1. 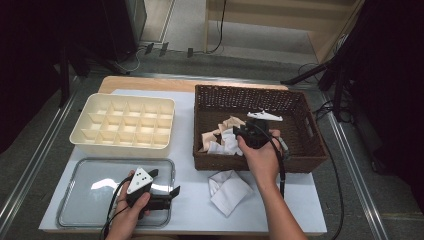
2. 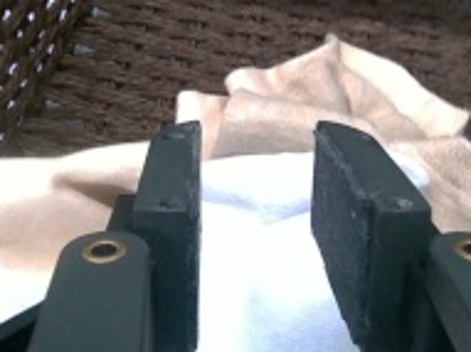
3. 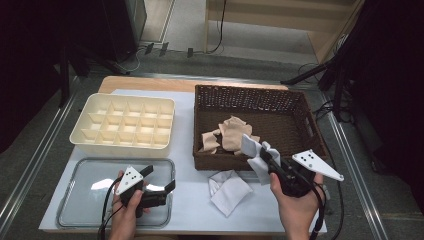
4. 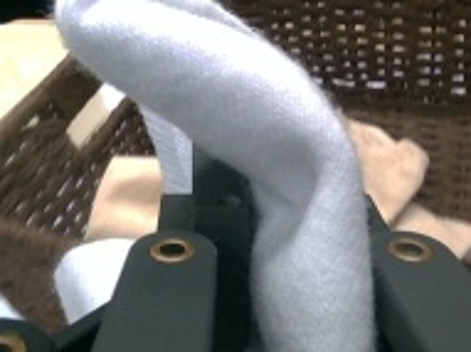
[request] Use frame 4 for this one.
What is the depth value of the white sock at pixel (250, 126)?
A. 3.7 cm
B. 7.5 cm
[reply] B. 7.5 cm
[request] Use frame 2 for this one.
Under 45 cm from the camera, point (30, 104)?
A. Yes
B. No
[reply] A. Yes
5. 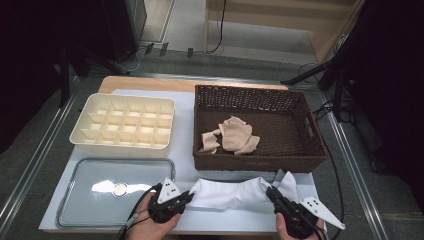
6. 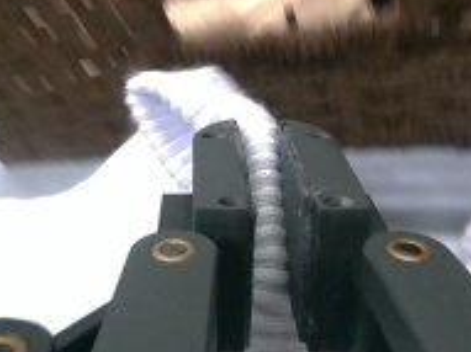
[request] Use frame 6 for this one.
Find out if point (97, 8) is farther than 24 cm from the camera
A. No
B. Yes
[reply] A. No
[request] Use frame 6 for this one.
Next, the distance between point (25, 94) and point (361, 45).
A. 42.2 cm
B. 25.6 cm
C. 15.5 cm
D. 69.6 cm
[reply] C. 15.5 cm
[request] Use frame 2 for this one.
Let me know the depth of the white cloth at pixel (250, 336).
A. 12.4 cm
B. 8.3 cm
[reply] A. 12.4 cm
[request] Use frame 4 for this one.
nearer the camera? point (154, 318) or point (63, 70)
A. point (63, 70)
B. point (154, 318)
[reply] B. point (154, 318)
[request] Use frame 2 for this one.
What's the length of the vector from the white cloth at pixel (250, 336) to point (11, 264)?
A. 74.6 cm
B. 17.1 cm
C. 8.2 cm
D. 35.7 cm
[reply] C. 8.2 cm
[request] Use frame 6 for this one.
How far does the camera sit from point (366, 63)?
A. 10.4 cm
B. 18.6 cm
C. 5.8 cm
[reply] B. 18.6 cm
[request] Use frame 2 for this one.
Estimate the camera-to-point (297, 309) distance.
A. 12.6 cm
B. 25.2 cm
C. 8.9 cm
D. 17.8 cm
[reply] A. 12.6 cm
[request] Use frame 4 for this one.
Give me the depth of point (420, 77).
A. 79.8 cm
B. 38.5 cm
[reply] B. 38.5 cm
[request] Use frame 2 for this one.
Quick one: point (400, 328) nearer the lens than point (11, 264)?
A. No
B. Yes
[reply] B. Yes
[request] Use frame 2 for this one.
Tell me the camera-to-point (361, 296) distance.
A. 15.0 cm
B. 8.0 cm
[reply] B. 8.0 cm
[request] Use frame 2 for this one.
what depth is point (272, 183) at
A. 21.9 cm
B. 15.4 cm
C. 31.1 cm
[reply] B. 15.4 cm
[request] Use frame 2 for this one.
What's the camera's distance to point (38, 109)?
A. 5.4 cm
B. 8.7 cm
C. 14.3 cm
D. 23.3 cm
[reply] D. 23.3 cm
